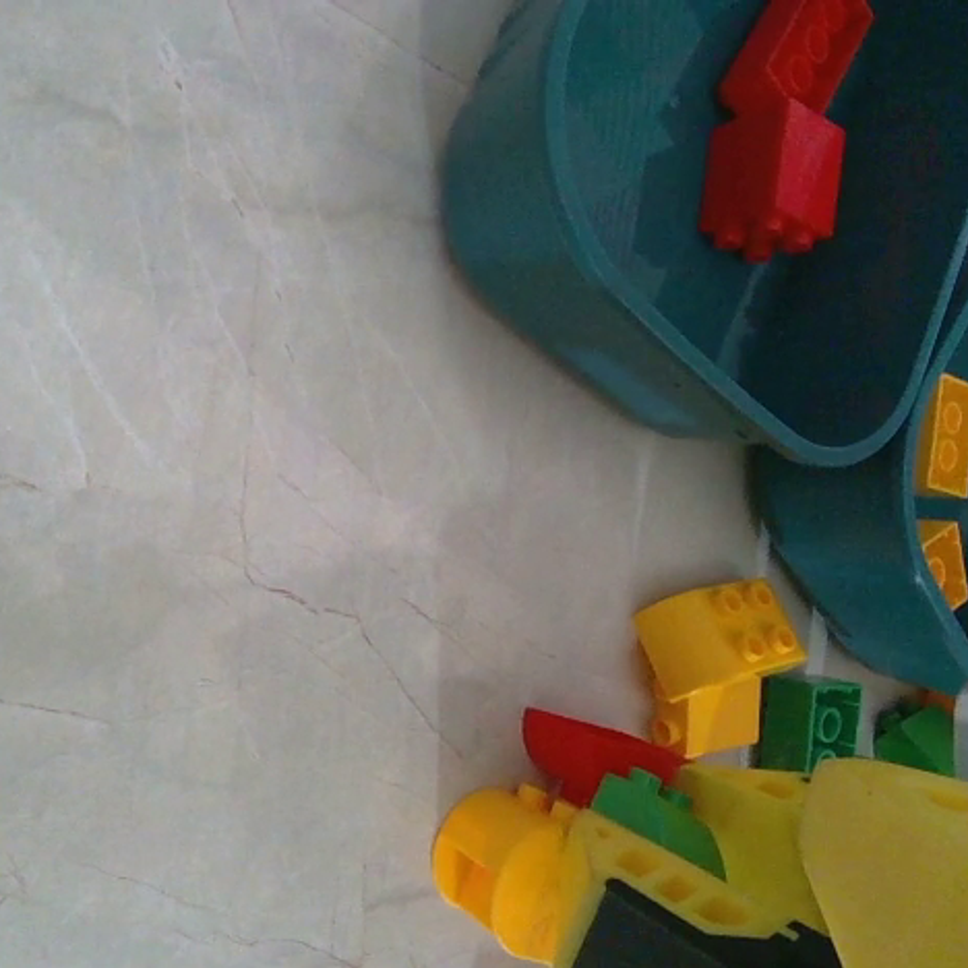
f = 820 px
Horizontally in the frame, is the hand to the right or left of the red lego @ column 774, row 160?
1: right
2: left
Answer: 2
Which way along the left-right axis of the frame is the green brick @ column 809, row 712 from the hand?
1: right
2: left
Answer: 1
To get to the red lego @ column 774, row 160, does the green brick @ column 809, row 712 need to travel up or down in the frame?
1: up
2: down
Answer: 1
